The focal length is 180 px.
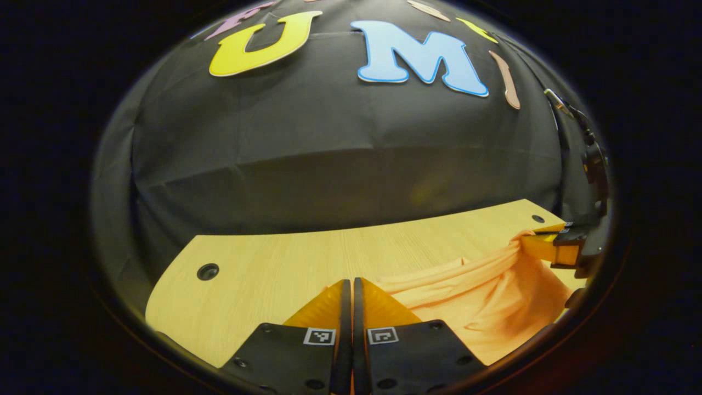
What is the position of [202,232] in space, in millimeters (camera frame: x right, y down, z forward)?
(-465, 109, 390)

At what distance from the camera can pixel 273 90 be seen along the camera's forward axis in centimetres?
29.8

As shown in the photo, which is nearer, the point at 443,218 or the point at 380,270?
the point at 380,270

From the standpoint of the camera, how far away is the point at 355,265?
10.57 inches

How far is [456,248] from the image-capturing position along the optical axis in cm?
27.9

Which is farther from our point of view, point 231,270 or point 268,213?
point 268,213

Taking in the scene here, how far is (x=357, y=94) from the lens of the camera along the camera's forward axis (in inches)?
12.49

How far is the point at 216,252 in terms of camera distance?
0.286m

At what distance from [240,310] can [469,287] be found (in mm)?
335

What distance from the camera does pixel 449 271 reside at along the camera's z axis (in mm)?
222

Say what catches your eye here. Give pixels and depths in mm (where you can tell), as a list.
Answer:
- desk (274, 258): 286 mm
- shirt (493, 302)

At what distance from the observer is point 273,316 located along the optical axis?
0.166m

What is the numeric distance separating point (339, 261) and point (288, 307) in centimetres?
12.5

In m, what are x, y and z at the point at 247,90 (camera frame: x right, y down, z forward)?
(-0.255, -0.309, 0.287)

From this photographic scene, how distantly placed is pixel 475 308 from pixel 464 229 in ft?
0.722

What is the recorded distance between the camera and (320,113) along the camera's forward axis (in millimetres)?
327

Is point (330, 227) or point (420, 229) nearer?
point (420, 229)

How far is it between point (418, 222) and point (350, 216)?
16.0cm
